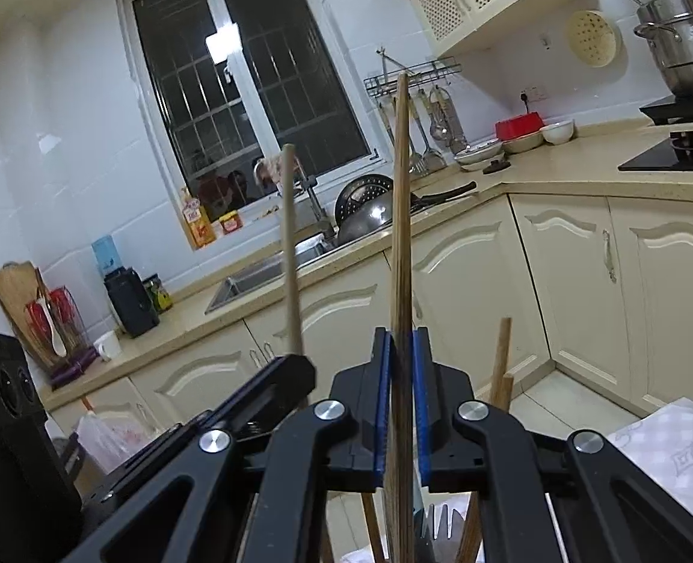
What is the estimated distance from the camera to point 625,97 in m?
0.907

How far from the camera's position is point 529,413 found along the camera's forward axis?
3.790 feet

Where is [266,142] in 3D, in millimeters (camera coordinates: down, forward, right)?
(-590, 1507, -362)

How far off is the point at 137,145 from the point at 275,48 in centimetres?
74.1

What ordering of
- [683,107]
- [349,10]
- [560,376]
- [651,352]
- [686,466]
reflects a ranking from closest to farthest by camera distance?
1. [686,466]
2. [683,107]
3. [651,352]
4. [560,376]
5. [349,10]

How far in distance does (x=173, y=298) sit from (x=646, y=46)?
200.9 cm

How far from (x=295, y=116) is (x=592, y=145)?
1.208 meters

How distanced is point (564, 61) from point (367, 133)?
0.912m

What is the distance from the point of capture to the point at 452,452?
72 mm

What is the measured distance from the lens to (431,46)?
141.7 centimetres

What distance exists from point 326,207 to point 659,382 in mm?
1344

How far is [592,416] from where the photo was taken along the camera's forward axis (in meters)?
0.975

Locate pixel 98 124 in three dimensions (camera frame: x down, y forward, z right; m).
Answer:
(-0.622, 1.231, -1.102)

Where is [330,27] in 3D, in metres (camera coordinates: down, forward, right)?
(-1.115, 1.374, -0.111)

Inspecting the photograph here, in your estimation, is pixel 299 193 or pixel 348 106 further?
pixel 348 106

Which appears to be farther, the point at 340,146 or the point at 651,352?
the point at 340,146

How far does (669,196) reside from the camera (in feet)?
1.574

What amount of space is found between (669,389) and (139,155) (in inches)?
78.67

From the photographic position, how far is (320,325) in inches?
40.35

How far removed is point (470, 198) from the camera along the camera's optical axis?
3.354ft

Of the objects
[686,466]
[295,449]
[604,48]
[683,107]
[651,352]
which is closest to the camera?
[295,449]

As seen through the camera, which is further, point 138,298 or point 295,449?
point 138,298

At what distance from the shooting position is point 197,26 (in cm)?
131.5
